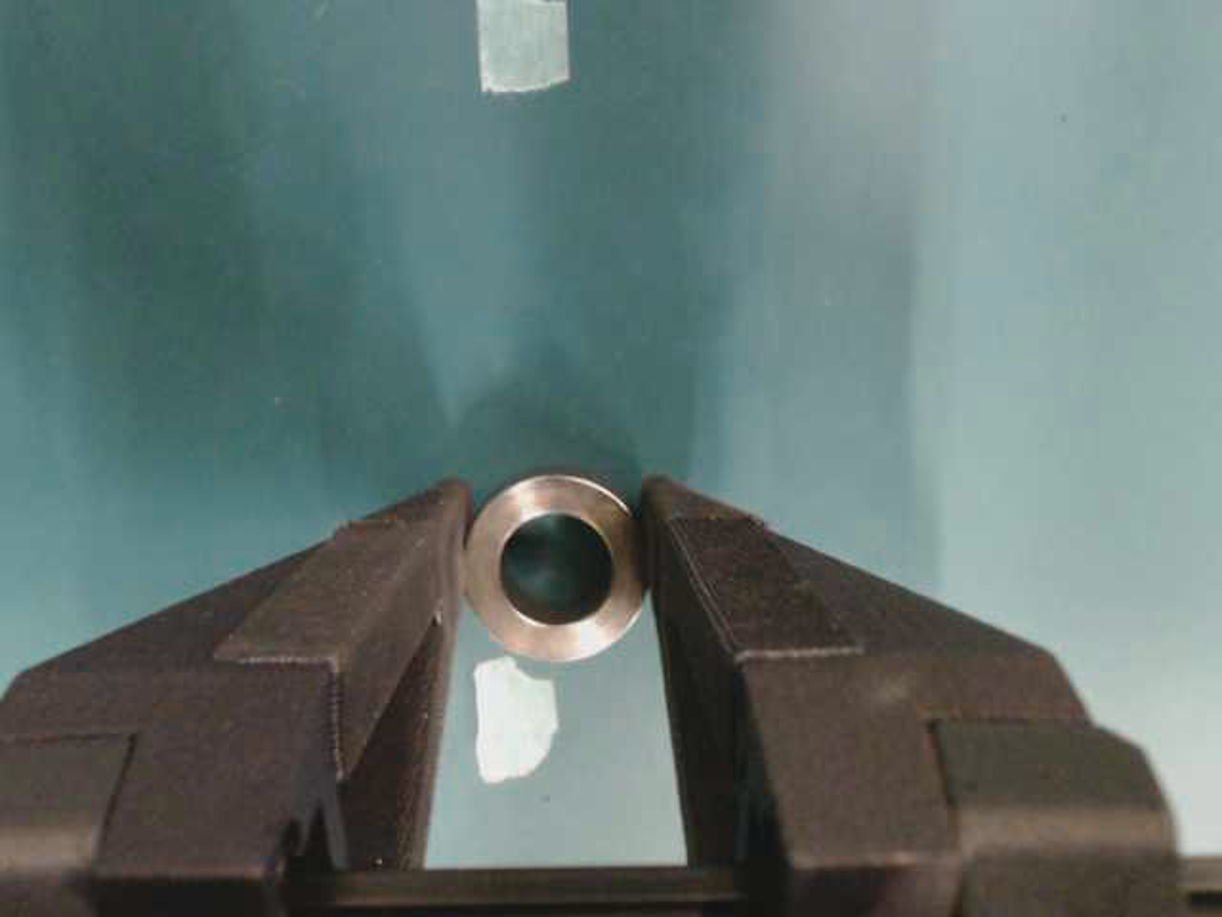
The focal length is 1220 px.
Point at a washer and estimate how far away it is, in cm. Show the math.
Location: (545, 495)
Endpoints: (554, 474), (554, 660)
Span in the image = 660 - 474 = 186 px
Actual span ≈ 2.1 cm
Depth = focal length · actual span / span in the image = 1220 · 2.1 / 186 = 13.8 cm
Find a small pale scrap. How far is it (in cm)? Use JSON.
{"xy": [524, 33], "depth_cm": 13.4}
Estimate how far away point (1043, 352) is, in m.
0.142
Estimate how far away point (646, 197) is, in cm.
13.7
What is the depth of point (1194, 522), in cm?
14.6
